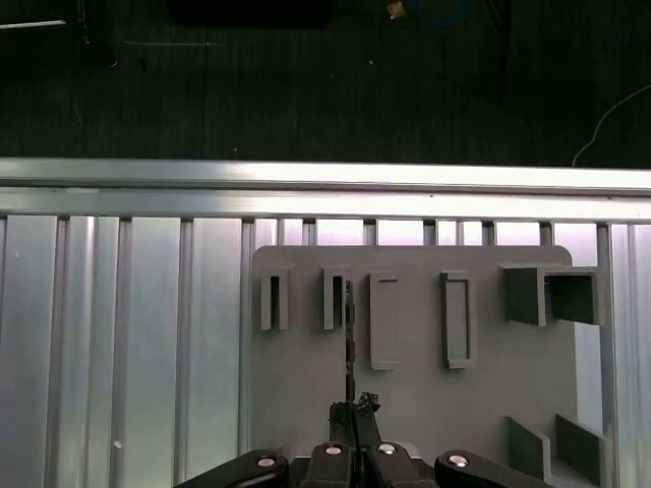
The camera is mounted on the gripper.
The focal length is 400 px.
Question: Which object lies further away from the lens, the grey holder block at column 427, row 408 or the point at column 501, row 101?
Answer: the point at column 501, row 101

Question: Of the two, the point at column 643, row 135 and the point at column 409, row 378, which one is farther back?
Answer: the point at column 643, row 135

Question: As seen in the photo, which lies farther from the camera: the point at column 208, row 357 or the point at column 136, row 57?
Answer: the point at column 136, row 57

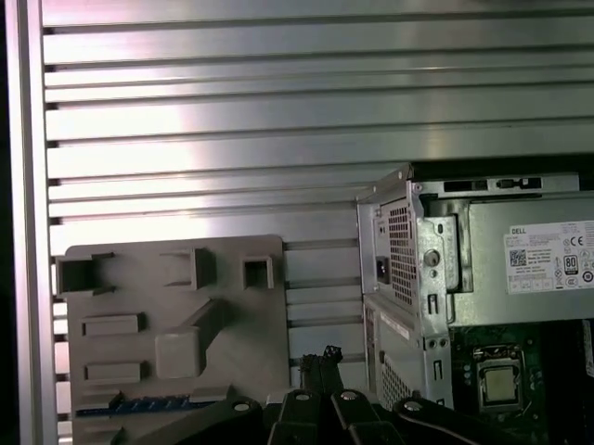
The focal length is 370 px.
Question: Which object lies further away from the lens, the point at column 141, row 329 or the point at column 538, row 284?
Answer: the point at column 141, row 329

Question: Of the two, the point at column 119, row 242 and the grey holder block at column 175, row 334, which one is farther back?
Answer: the point at column 119, row 242

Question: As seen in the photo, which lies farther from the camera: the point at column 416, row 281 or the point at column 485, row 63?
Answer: the point at column 485, row 63

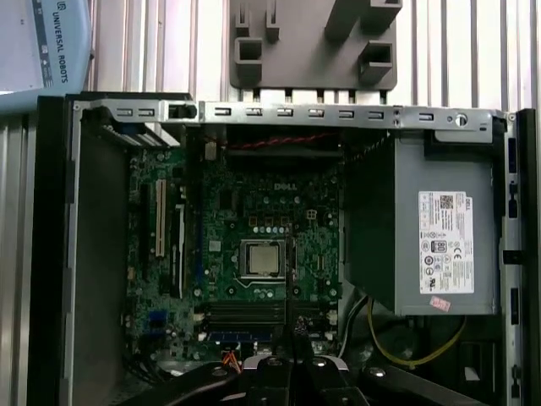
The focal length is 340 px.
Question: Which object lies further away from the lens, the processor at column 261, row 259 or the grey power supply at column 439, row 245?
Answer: the processor

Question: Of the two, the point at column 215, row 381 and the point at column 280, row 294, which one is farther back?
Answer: the point at column 280, row 294

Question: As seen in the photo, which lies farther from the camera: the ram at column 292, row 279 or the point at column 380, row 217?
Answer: the ram at column 292, row 279

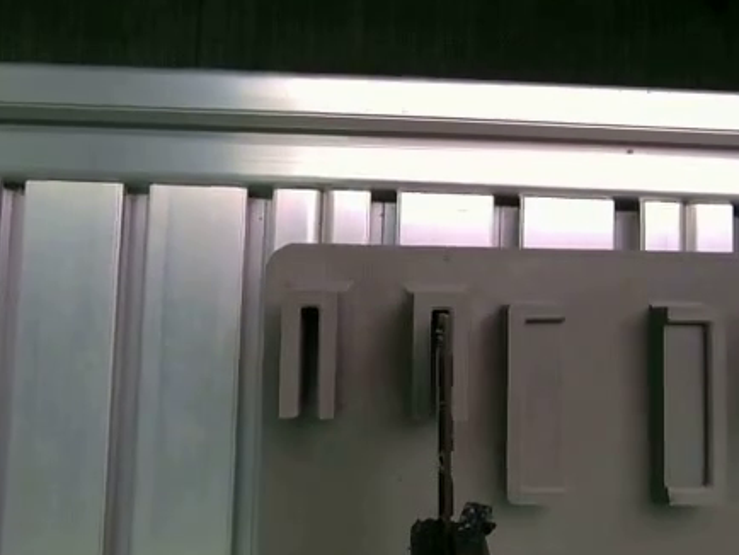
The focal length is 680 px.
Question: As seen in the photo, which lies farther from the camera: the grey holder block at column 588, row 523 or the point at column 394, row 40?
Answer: the point at column 394, row 40

